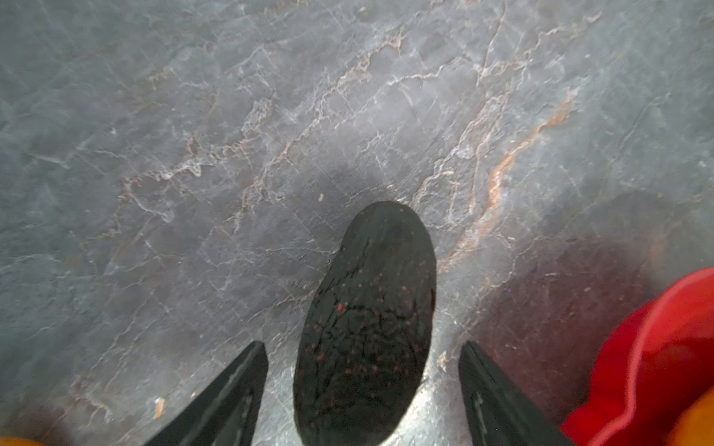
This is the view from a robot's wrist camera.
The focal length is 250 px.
Which of the fruit bowl seen at 637,367 or the surface at 136,317 is the shorter distance from the camera?
=> It looks like the fruit bowl seen at 637,367 is nearer.
Give me the range from the camera to the avocado seen at 370,320. A rough figure will do.
=> Around 86 mm.
Estimate, in the real 3D scene, the distance from the avocado seen at 370,320 to the fruit bowl seen at 637,367. A rough figure will do.
=> About 104 mm.
Next, the distance between the surface at 374,117 and the surface at 344,44. A rough figure will do.
=> That's roughly 41 mm.
which is deeper the surface at 651,17 or the surface at 374,117
=> Farther: the surface at 651,17
Looking at this photo, is the surface at 576,393 or the surface at 126,76 farther from where the picture was taken?
=> Farther: the surface at 576,393
Depth reading at the surface at 97,264? A rough figure will do.
=> Approximately 118 mm.
Guess how far the surface at 344,44 is from the lens. A rough figure will do.
=> I'd estimate 140 mm.
